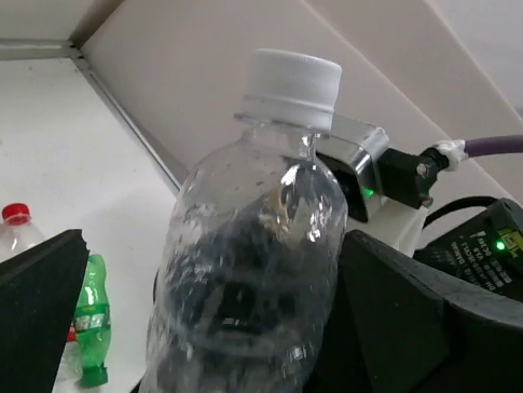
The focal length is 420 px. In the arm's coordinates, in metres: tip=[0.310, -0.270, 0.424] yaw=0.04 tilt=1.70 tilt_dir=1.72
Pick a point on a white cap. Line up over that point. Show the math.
White cap: at (291, 87)
Spot straight below the gripper: (211, 237)
Error right in the picture ≈ -0.013 m (as if seen from straight overhead; perspective puts the point's pixel right of the landing spot)
Error up in the picture ≈ 0.017 m
Picture right, in the arm's axes = (cos(yaw), sin(yaw)) = (cos(0.04), sin(0.04)) = (0.999, 0.040)
Picture up, in the arm's axes = (-sin(yaw), cos(yaw)) = (-0.040, 0.999)
Move = error right × picture right + error up × picture up = -0.013 × (0.999, 0.040) + 0.017 × (-0.040, 0.999) = (-0.014, 0.016) m
Goal = tip + move = (0.310, -0.270) + (-0.014, 0.016) = (0.296, -0.254) m
Distance to move = √((-0.014)² + 0.016²) = 0.021 m
Lined up before moving (within 0.02 m)? 0.021 ≥ 0.02, so no
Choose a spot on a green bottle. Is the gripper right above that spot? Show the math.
Green bottle: at (92, 314)
Spot straight below the gripper: (211, 237)
Error right in the picture ≈ 0.103 m (as if seen from straight overhead; perspective puts the point's pixel left of the landing spot)
Error up in the picture ≈ 0.183 m (as if seen from straight overhead; perspective puts the point's pixel below the landing spot)
Picture right, in the arm's axes = (cos(yaw), sin(yaw)) = (cos(0.04), sin(0.04)) = (0.999, 0.040)
Picture up, in the arm's axes = (-sin(yaw), cos(yaw)) = (-0.040, 0.999)
Move = error right × picture right + error up × picture up = 0.103 × (0.999, 0.040) + 0.183 × (-0.040, 0.999) = (0.096, 0.187) m
Goal = tip + move = (0.310, -0.270) + (0.096, 0.187) = (0.406, -0.083) m
Distance to move = √(0.096² + 0.187²) = 0.210 m
Lined up (within 0.02 m)? 0.210 ≥ 0.02, so no
